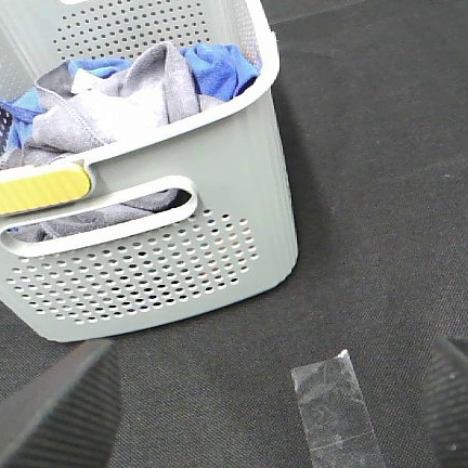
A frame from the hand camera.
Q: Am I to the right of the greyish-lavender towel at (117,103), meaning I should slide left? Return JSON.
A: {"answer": true}
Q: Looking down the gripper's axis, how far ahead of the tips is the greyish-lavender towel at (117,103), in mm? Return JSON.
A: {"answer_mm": 352}
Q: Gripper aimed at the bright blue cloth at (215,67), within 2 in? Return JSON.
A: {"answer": false}
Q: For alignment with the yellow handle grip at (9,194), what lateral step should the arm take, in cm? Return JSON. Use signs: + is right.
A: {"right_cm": -13.9}
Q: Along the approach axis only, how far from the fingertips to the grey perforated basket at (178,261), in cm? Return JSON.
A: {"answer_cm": 24.6}
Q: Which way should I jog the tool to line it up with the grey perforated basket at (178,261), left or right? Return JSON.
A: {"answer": "left"}
